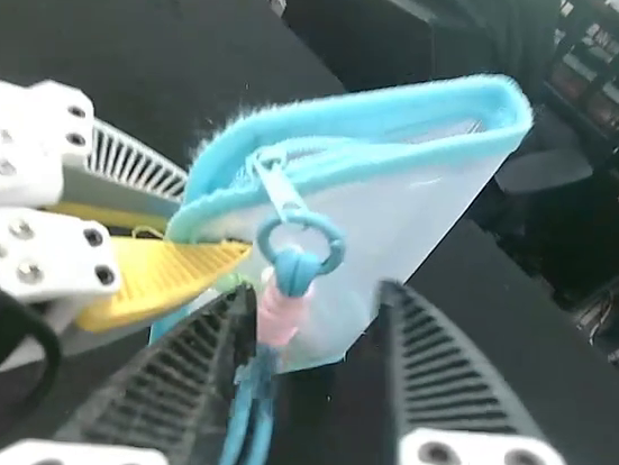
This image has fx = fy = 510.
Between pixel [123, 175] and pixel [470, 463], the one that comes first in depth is pixel [470, 463].
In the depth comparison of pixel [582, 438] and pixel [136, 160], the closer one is pixel [136, 160].
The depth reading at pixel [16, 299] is 0.111 m.
